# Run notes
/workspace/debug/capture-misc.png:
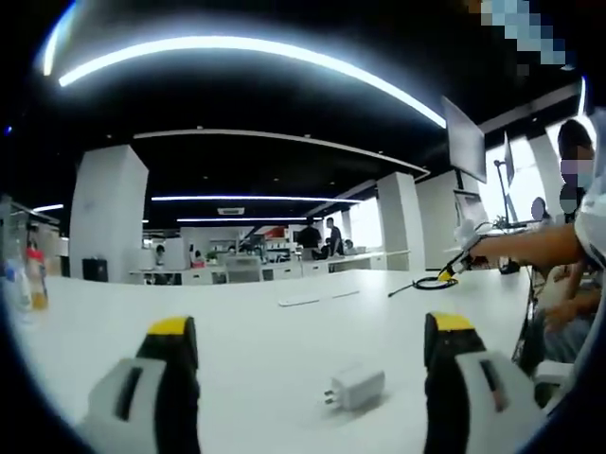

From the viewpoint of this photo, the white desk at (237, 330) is 38 cm away.
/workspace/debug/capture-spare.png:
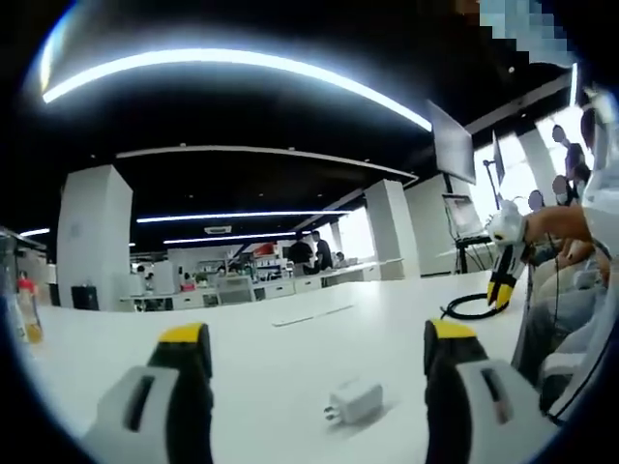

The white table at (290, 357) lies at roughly 34 cm from the camera.
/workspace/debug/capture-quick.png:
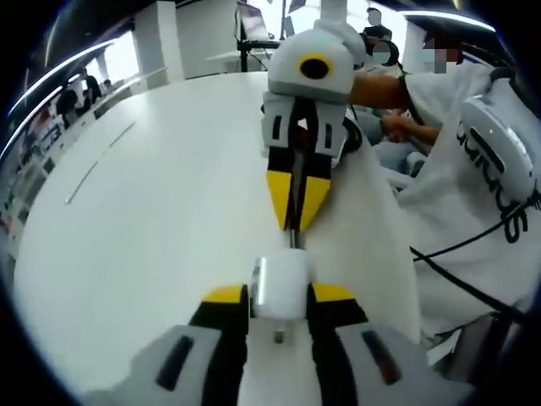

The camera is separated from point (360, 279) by 13 cm.
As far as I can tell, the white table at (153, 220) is 17 cm from the camera.
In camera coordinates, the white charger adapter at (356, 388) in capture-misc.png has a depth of 14 cm.
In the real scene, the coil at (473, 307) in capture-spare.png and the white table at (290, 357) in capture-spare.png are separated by 41 cm, point to point.
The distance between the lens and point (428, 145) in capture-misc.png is 349 cm.
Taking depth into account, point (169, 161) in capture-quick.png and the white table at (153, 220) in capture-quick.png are 10 cm apart.
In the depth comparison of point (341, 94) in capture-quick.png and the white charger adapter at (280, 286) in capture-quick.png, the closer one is the white charger adapter at (280, 286) in capture-quick.png.
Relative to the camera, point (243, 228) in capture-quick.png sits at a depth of 17 cm.
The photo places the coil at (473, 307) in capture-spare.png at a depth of 33 cm.
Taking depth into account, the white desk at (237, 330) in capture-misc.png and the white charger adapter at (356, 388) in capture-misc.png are 33 cm apart.
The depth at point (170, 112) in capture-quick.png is 36 cm.
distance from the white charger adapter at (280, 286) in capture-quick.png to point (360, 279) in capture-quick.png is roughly 8 cm
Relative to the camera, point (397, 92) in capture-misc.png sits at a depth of 178 cm.
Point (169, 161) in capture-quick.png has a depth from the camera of 23 cm.
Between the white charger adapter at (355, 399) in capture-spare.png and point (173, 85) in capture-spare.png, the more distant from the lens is point (173, 85) in capture-spare.png.
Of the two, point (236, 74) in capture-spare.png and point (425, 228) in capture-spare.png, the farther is point (425, 228) in capture-spare.png.
